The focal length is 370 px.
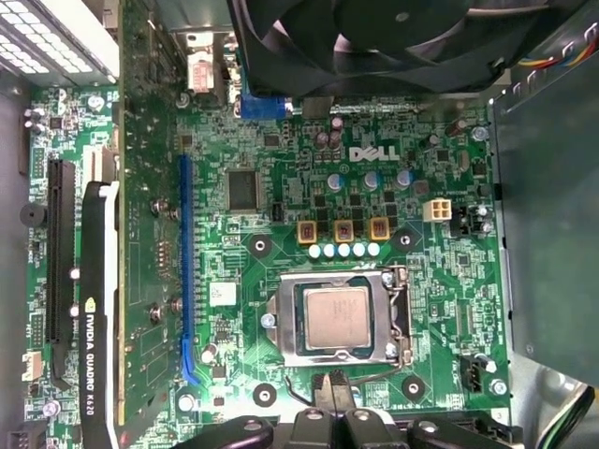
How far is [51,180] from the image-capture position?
182 mm

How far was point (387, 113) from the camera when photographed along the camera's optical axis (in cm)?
19.8

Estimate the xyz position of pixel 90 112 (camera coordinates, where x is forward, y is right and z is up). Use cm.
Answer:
(19.4, -11.1, 6.2)

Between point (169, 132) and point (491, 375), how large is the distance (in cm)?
19.8

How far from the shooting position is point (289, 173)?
194 millimetres

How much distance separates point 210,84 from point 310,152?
0.194 feet

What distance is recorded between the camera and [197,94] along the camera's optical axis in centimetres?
17.8

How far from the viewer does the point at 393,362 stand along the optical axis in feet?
0.610

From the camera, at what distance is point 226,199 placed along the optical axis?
0.191m

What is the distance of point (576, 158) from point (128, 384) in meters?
0.189

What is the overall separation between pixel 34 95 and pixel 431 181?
0.708 feet

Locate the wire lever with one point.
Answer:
[370,376]

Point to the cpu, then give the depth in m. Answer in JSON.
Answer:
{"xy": [337, 315], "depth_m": 0.183}

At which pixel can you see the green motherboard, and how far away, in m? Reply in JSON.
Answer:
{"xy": [280, 224], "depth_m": 0.192}

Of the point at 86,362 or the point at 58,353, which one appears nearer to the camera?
the point at 86,362

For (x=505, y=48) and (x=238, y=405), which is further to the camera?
(x=238, y=405)

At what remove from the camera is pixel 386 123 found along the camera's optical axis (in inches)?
7.79

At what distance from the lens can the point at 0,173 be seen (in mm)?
180

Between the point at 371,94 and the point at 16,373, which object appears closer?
the point at 371,94

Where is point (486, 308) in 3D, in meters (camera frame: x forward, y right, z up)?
(0.191, 0.097, -0.041)
